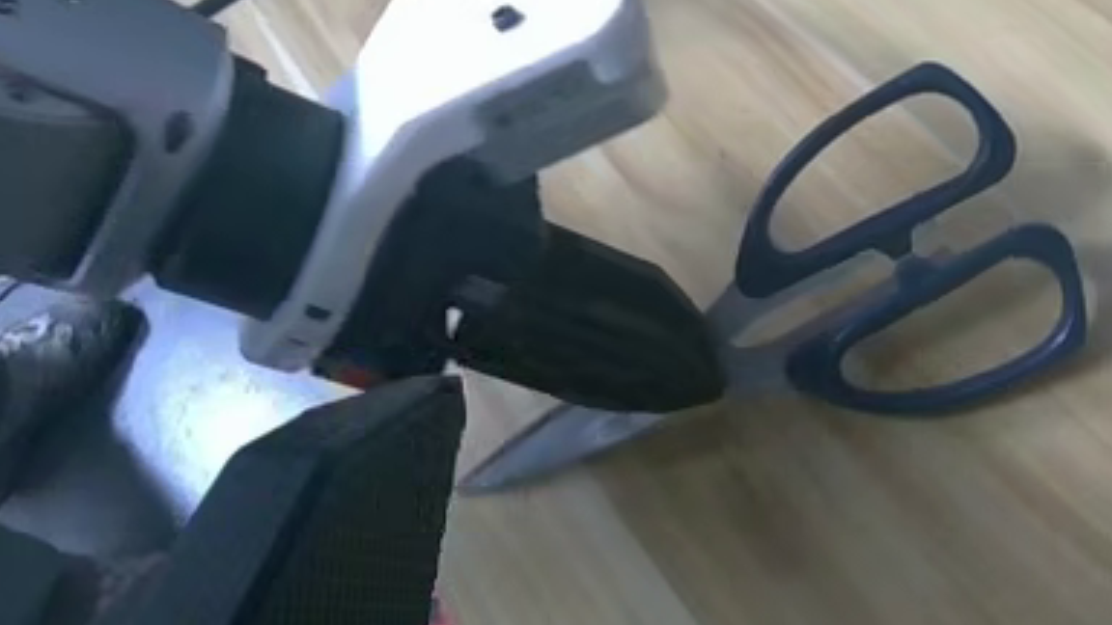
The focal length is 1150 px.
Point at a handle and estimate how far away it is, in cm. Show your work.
Pixel: (771, 270)
Opposite edges: (739, 288), (982, 95)
Size in pixels = sqrt((982 - 739)^2 + (288 - 95)^2) = 310 px
Real size: about 9.1 cm
Distance from the camera = focal length * real size / size in pixels = 1150 * 9.1 / 310 = 33.8 cm
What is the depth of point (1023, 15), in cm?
35.3
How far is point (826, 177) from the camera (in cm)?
34.2
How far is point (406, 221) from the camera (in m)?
0.221
